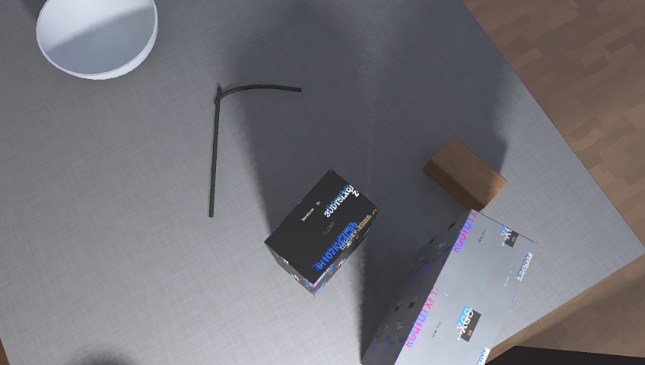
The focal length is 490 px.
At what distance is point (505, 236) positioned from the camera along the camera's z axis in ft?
1.332

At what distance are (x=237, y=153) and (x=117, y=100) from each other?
19.0cm

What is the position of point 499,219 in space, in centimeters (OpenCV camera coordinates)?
(23.2, 4.8, 63.8)

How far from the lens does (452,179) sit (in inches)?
23.86

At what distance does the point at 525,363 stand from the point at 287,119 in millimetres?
811

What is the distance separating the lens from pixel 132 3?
2.298 feet

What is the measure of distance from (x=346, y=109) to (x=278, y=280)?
0.252m

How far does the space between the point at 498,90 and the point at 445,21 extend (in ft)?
0.434

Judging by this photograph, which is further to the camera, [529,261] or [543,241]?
[543,241]

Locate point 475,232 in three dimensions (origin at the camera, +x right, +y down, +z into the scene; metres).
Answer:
(0.128, 0.042, 0.407)

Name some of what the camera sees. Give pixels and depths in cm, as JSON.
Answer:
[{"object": "block", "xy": [464, 175], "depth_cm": 60.4}, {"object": "bowl", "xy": [96, 35], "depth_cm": 70.8}, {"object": "box", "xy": [322, 232], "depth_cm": 46.2}]

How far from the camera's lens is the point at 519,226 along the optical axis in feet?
2.085

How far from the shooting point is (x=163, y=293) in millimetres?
608

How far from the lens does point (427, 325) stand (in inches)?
15.17

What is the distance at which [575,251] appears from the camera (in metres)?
0.627

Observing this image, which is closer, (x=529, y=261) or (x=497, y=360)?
(x=529, y=261)

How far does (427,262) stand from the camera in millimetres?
495

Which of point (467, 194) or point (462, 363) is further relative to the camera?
point (467, 194)
